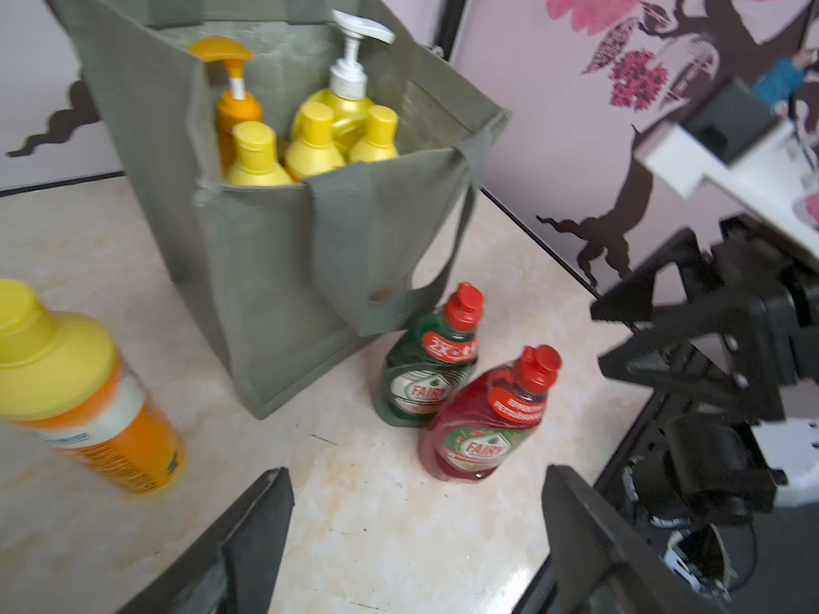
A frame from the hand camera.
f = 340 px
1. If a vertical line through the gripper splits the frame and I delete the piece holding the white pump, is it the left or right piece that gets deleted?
Left
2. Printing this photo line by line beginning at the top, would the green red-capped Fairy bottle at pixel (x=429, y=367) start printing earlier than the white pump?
No
